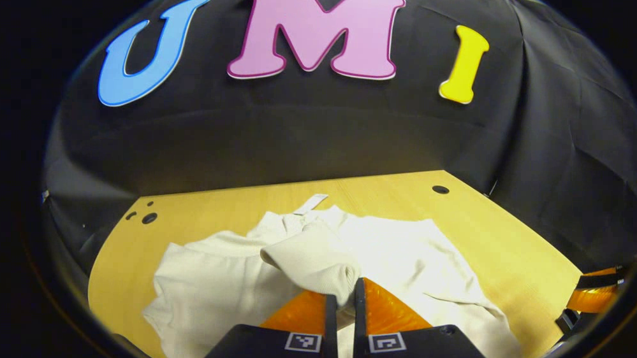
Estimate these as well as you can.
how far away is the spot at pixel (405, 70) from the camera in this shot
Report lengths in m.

About 0.387 meters.

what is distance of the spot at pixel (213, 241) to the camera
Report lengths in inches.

About 12.7 inches.

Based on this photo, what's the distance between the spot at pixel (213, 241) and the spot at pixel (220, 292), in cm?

About 12.3 centimeters.

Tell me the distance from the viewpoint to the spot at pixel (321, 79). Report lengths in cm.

About 38.0 centimeters.

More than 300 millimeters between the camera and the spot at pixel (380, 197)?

Yes.

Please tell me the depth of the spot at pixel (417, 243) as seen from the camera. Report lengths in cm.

About 28.9 centimeters.

